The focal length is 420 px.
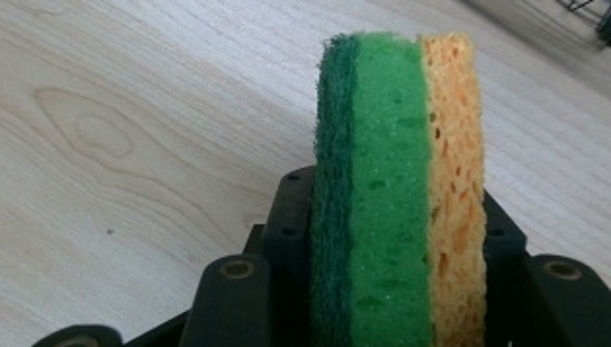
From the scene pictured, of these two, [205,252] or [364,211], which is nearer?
[364,211]

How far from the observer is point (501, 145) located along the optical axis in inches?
6.40

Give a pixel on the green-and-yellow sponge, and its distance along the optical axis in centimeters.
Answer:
[395,223], 6.3 centimeters

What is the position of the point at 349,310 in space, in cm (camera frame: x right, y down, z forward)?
(0.7, 2.0, 6.2)

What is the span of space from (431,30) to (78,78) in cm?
14.3

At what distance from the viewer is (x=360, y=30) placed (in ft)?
0.55

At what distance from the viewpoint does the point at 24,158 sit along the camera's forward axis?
0.588 ft

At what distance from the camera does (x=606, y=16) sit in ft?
0.52

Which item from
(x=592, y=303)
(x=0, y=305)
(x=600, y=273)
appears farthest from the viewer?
(x=0, y=305)

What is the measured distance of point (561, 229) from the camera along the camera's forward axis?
0.529ft

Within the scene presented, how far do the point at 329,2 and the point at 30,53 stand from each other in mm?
123

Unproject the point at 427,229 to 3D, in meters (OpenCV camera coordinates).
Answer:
(0.019, 0.008, 0.063)

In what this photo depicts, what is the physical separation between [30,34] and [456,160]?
18.4 centimetres

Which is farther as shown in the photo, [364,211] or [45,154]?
[45,154]

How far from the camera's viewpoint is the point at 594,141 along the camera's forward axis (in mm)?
159

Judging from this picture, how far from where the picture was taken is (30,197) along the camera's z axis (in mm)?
179

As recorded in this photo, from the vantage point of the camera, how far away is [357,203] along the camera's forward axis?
0.209 ft

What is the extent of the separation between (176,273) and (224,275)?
112 mm
